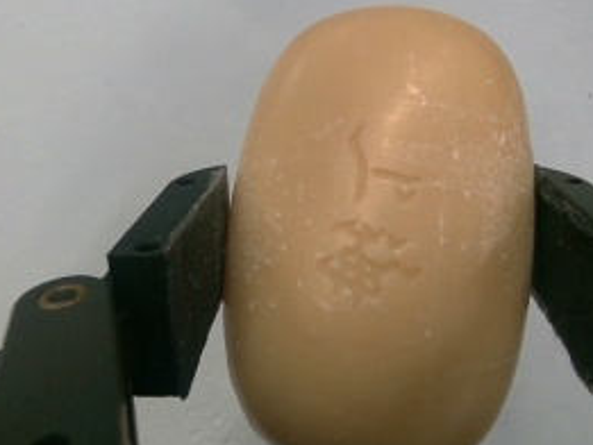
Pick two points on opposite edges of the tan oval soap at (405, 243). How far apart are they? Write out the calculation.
True size ~ 5.3 cm
Endpoints: (231, 231), (530, 253)
Size in the image = sqrt((530 - 231)**2 + (253 - 231)**2) = 300 px
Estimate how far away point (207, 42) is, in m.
0.213
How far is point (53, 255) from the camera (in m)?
0.192
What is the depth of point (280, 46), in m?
0.211
